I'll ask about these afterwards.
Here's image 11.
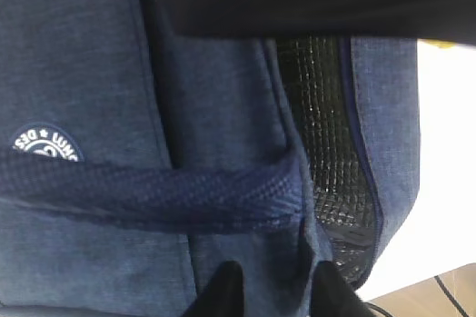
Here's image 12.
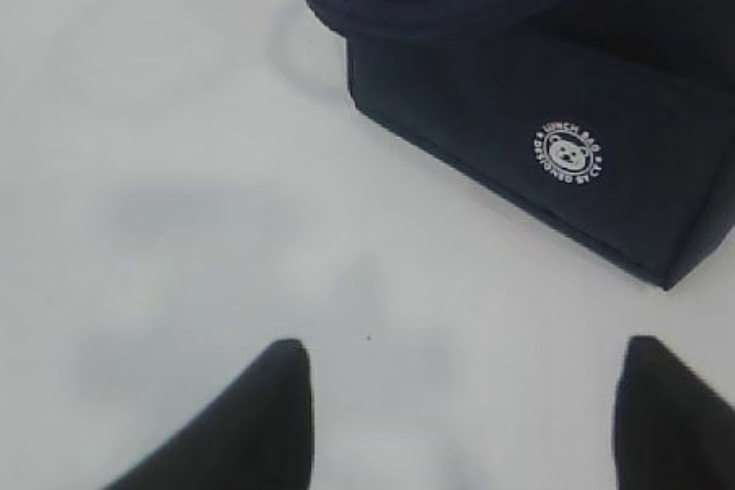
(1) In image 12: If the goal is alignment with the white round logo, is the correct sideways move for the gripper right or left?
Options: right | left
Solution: right
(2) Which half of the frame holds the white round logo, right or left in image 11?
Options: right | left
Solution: left
